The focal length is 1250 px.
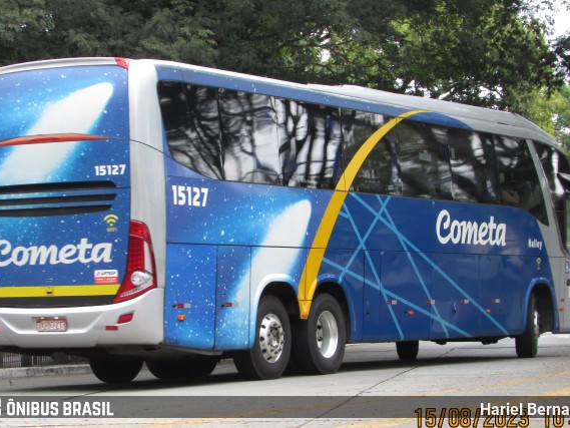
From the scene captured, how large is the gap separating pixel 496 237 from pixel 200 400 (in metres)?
9.56

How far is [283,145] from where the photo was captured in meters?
16.2

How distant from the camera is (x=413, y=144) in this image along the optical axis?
19004mm

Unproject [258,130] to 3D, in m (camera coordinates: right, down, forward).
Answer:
(-0.33, -1.05, 15.76)

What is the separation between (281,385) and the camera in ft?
47.7

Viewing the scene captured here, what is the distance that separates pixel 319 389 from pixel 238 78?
13.7 ft

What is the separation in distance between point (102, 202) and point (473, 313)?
8.25 m

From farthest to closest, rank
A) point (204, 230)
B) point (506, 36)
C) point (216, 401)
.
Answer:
point (506, 36), point (204, 230), point (216, 401)

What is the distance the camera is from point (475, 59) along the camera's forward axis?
2731 cm

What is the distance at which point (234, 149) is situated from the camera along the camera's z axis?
1526 cm

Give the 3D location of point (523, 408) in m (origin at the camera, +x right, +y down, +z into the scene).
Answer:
(2.05, 1.67, 10.72)

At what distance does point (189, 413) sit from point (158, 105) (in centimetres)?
440

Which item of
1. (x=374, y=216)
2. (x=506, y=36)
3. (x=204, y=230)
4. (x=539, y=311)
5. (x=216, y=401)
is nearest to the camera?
(x=216, y=401)

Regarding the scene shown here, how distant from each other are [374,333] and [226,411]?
6866 mm

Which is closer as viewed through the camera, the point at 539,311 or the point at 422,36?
the point at 539,311

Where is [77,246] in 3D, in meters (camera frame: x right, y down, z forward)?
(-2.33, 0.36, 14.04)

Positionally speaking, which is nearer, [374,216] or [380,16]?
[374,216]

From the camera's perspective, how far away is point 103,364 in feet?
54.6

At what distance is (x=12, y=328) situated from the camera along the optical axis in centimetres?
1426

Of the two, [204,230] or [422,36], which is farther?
[422,36]

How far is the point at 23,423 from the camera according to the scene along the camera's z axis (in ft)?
34.5

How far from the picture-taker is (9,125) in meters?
14.5

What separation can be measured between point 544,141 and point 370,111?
5994 millimetres
